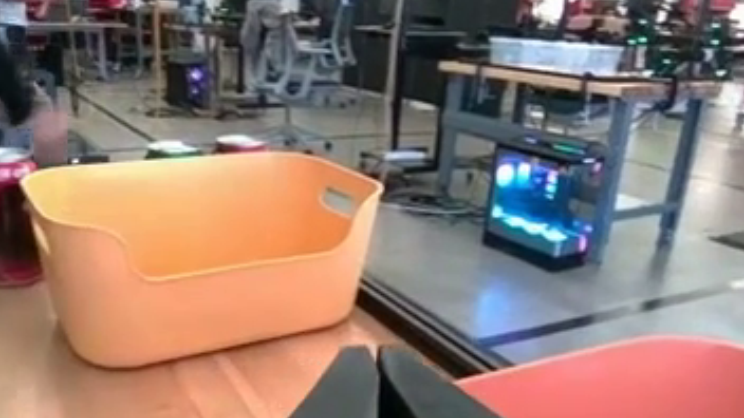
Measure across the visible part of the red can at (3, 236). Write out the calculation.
Actual span ≈ 13.1 cm
Edges: (0, 148), (6, 285)
Span in the image = √((6 - 0)² + (285 - 148)²) = 137 px
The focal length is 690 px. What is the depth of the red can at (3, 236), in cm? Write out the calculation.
Depth = focal length × actual span / span in the image = 690 × 13.1 / 137 = 66.0 cm
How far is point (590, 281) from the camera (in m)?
3.10
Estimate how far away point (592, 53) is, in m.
3.33
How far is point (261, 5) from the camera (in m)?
5.00
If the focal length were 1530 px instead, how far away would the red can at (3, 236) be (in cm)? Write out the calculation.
Depth = focal length × actual span / span in the image = 1530 × 13.1 / 137 = 146.3 cm
